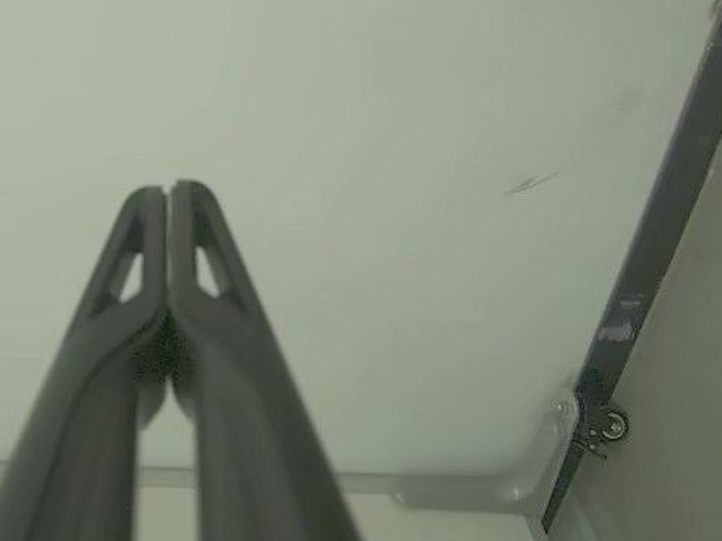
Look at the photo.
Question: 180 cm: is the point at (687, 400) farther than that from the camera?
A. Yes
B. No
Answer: B. No

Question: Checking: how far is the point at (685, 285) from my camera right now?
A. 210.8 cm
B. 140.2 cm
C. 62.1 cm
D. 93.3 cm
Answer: D. 93.3 cm

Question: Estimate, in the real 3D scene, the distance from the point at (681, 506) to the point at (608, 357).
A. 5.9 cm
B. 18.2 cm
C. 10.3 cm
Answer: B. 18.2 cm

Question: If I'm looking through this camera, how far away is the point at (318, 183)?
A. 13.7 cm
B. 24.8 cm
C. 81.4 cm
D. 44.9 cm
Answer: C. 81.4 cm

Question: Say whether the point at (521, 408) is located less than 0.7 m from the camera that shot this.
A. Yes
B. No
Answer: B. No

